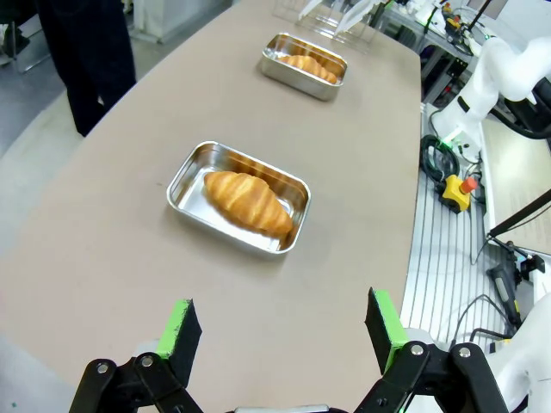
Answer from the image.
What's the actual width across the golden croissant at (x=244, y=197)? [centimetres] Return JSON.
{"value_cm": 7.2}
